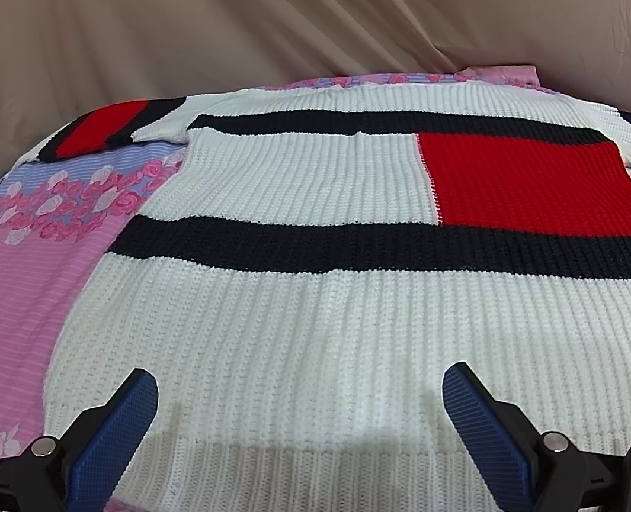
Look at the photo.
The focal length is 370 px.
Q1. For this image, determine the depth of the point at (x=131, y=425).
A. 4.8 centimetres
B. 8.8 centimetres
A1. B.

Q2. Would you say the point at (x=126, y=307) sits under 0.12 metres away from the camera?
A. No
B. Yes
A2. A.

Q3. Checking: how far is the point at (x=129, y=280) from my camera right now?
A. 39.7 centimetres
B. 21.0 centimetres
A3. B.

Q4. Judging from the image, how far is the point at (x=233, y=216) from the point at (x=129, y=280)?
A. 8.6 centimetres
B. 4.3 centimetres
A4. A.

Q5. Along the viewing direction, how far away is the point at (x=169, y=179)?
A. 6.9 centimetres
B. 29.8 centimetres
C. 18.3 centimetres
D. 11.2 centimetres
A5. B.

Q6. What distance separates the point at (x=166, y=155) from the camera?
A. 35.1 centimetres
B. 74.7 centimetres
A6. A.

